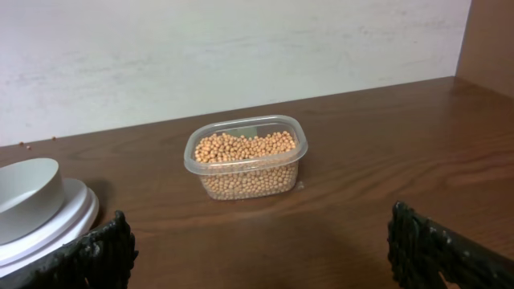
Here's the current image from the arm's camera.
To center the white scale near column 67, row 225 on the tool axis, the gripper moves 22.5 cm to the left and 14.7 cm down.
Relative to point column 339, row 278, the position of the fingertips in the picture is higher.
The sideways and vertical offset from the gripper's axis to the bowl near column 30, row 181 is 30.8 cm to the left and 12.3 cm down.
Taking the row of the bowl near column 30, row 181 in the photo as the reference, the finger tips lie below it.
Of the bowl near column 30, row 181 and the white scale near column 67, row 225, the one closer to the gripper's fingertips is the white scale.
